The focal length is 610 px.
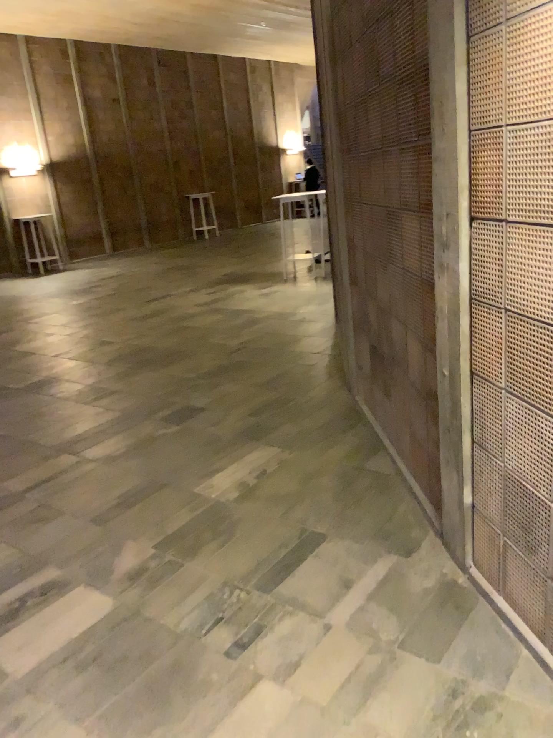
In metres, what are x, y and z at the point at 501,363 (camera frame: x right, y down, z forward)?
(0.67, 0.01, 1.82)

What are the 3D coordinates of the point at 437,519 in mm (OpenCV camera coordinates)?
(661, 642, 2490)

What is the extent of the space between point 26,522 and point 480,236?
2.53m

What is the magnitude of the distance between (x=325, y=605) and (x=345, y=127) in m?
2.39

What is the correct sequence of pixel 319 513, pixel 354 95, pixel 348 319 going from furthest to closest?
pixel 348 319
pixel 354 95
pixel 319 513

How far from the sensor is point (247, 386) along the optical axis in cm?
461

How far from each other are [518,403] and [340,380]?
8.83ft

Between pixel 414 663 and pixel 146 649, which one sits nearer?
pixel 414 663

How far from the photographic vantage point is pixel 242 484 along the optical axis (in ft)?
10.4

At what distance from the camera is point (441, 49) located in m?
1.85

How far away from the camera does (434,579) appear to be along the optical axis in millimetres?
2297

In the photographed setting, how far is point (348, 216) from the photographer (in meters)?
3.44

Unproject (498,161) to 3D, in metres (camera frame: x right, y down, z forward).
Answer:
(0.61, -0.55, 1.68)

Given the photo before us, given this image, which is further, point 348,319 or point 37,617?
point 348,319

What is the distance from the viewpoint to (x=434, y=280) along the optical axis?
2.13 m

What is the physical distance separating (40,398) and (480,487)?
12.7ft

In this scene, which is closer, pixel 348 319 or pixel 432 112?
pixel 432 112

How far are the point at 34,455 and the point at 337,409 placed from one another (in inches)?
76.6

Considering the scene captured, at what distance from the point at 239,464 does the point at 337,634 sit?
142 cm

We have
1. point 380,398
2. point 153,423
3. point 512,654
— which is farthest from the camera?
point 153,423

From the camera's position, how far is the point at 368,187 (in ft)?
9.74

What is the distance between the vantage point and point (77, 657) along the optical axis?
2.12m

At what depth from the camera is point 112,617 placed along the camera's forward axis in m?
2.30
